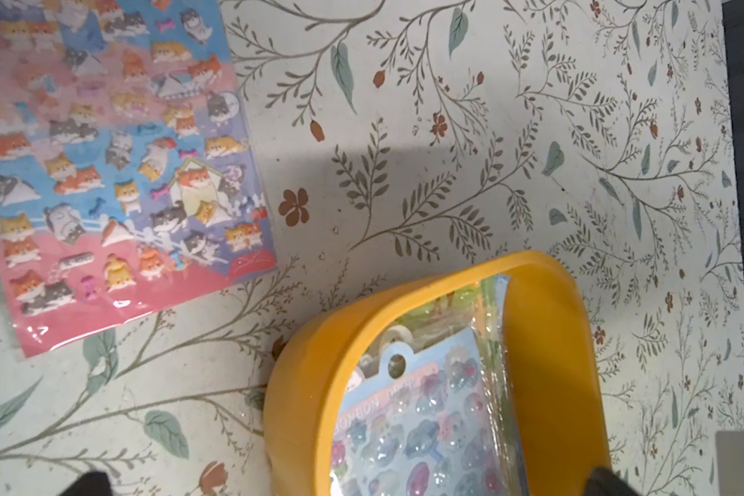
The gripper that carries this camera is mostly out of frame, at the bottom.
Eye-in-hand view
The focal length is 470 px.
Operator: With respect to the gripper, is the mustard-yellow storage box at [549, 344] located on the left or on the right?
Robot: right
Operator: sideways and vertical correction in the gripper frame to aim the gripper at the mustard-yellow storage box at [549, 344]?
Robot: 10.4 centimetres to the right / 7.0 centimetres down
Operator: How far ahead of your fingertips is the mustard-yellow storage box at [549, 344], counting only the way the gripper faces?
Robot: 12.6 centimetres
